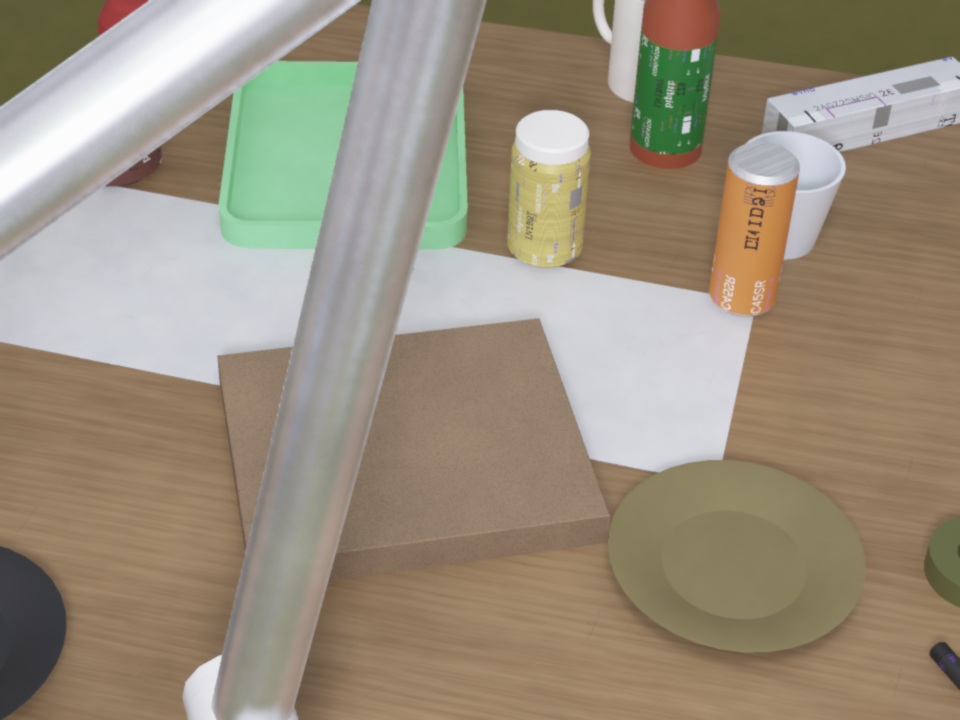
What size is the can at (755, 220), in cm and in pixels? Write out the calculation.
True size ≈ 13.9 cm
Opposite edges: (741, 315), (767, 142)
Apparent size = sqrt((767 - 741)^2 + (315 - 142)^2) = 175 px
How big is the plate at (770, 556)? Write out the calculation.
True size ≈ 17.0 cm
Opposite edges: (609, 556), (864, 556)
Apparent size = 864 - 609 = 255 px
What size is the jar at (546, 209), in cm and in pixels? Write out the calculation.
True size ≈ 12.5 cm
Opposite edges: (542, 267), (554, 110)
Apparent size = sqrt((554 - 542)^2 + (267 - 110)^2) = 157 px
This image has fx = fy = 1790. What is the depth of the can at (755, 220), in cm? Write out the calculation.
Depth = focal length * true size / apparent size = 1790 * 13.9 / 175 = 142.2 cm
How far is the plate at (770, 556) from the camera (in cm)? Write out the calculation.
Depth = focal length * true size / apparent size = 1790 * 17.0 / 255 = 119.3 cm
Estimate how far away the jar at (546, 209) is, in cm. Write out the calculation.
Depth = focal length * true size / apparent size = 1790 * 12.5 / 157 = 142.5 cm
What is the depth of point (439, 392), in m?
1.282
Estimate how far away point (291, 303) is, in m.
1.394
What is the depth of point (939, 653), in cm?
114.0
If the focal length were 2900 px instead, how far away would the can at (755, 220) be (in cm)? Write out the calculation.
Depth = focal length * true size / apparent size = 2900 * 13.9 / 175 = 230.3 cm
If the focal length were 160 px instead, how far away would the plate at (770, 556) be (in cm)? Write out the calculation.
Depth = focal length * true size / apparent size = 160 * 17.0 / 255 = 10.7 cm
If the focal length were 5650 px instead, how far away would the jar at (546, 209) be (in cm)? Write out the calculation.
Depth = focal length * true size / apparent size = 5650 * 12.5 / 157 = 449.8 cm
